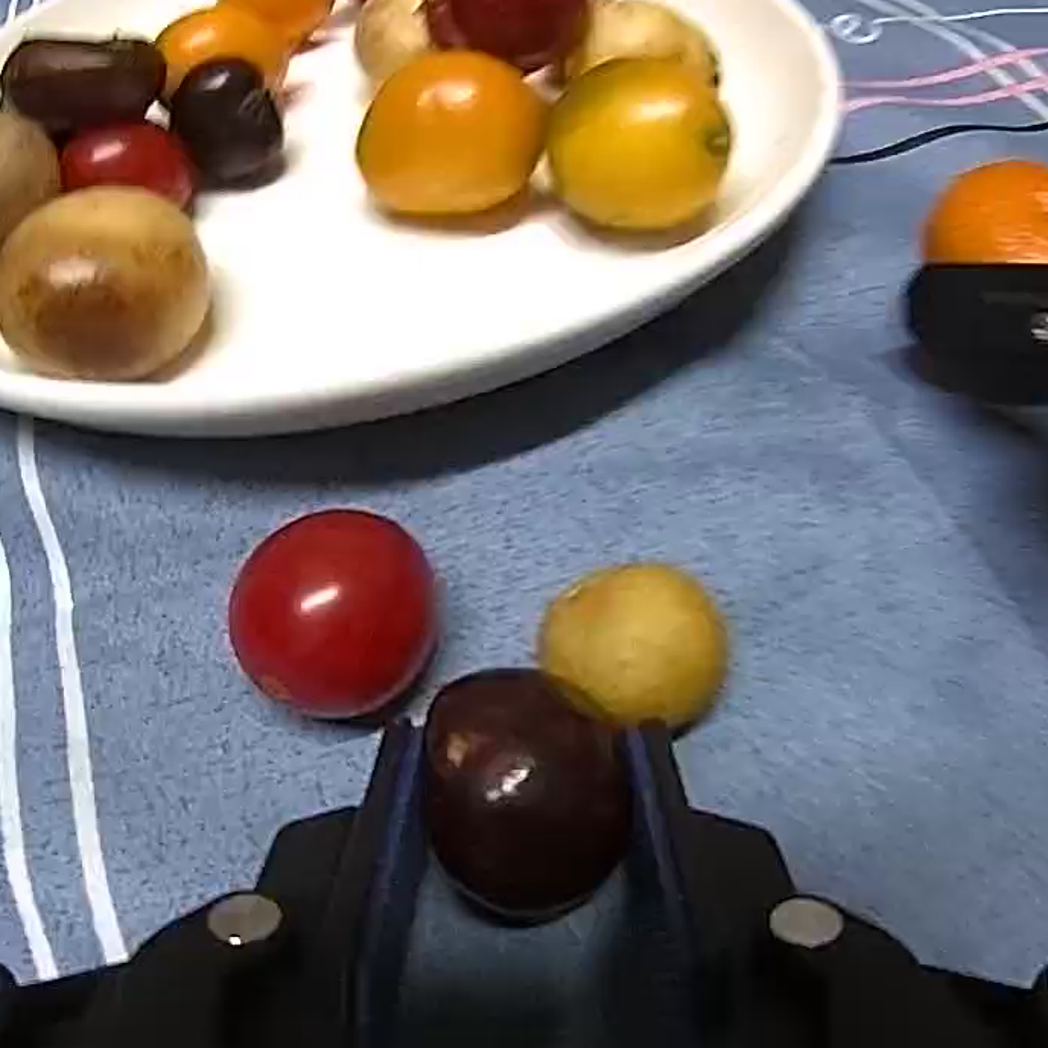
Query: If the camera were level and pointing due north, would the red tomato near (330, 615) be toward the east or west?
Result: west
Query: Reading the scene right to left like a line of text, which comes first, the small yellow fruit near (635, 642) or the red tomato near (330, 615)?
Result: the small yellow fruit
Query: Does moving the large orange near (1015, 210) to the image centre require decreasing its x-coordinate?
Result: yes
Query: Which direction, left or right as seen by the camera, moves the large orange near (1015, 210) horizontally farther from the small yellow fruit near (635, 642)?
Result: right
